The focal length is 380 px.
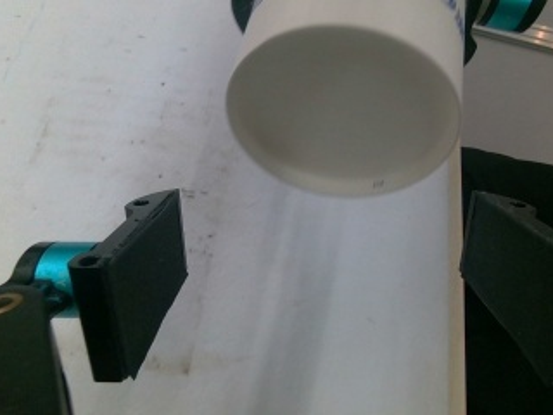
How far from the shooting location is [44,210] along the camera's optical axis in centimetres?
22.5

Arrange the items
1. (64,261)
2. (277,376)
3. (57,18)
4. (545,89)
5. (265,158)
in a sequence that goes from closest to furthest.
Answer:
(64,261) < (265,158) < (277,376) < (57,18) < (545,89)

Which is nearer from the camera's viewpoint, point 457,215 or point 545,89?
point 457,215

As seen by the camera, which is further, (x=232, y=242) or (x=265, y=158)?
(x=232, y=242)

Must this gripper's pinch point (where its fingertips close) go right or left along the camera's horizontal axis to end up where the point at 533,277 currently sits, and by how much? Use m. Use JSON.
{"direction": "right", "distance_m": 0.041}

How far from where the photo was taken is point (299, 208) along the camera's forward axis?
0.23 m

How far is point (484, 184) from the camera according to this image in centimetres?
36.7

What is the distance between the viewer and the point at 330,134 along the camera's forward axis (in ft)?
0.31

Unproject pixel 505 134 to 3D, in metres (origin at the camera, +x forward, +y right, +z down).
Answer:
(0.994, 0.624, -0.201)

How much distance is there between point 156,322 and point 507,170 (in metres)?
0.39

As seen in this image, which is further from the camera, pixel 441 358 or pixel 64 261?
pixel 441 358

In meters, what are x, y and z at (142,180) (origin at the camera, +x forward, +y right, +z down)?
(0.234, -0.082, -0.017)

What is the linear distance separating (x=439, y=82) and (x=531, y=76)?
127.2cm

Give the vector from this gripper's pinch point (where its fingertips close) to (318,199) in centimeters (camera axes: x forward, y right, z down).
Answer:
(12.1, 1.3, -1.2)

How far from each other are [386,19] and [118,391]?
20.6 centimetres

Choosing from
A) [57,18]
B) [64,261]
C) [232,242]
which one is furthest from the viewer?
[57,18]

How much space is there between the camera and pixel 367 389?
0.20 metres

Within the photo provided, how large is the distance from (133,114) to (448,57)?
21.7 centimetres

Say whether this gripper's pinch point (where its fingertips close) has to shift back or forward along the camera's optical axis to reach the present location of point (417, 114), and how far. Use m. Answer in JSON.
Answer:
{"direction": "back", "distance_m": 0.028}

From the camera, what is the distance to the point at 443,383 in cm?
20.0

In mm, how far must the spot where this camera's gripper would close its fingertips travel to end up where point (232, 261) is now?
115

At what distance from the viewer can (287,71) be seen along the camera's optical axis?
0.08 meters

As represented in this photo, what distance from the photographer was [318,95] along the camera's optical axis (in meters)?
0.09

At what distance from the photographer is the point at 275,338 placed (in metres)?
0.20

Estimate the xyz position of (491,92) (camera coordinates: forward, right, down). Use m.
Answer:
(1.038, 0.612, -0.327)

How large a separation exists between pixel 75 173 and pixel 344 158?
196mm
